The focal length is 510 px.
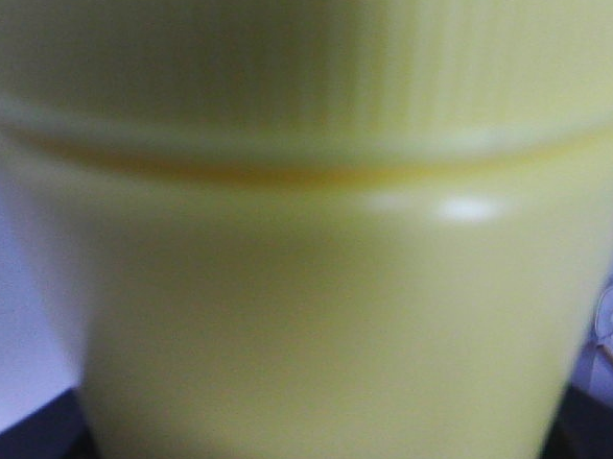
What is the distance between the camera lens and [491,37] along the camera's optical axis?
66 millimetres

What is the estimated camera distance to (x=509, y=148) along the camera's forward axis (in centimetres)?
7.3

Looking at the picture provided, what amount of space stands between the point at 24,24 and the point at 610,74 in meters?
0.093

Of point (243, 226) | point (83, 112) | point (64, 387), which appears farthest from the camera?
point (64, 387)

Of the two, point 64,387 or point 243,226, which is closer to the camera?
point 243,226

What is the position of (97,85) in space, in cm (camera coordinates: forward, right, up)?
(6.6, -2.7, 1.9)

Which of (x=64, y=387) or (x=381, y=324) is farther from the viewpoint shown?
(x=64, y=387)

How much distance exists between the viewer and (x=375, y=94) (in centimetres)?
6.0

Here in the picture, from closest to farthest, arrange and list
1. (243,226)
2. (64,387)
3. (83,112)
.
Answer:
(243,226)
(83,112)
(64,387)

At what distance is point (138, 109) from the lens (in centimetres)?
6.3

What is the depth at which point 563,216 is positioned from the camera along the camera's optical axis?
0.240 feet

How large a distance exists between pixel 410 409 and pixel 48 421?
0.129 ft

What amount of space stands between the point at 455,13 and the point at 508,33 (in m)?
0.011

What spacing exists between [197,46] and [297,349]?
36 mm

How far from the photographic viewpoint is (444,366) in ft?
0.201

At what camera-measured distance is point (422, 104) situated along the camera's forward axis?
6.3 cm

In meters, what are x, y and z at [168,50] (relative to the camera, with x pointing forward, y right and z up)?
(0.059, -0.016, 0.021)

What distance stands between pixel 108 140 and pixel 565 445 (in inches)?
2.64

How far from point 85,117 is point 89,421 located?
0.129 ft

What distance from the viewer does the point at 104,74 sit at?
6.4 centimetres

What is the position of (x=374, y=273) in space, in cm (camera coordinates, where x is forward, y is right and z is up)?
(4.7, 0.6, -0.4)

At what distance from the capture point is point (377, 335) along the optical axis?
6.3 centimetres

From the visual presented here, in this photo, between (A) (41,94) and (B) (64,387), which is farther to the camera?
(B) (64,387)
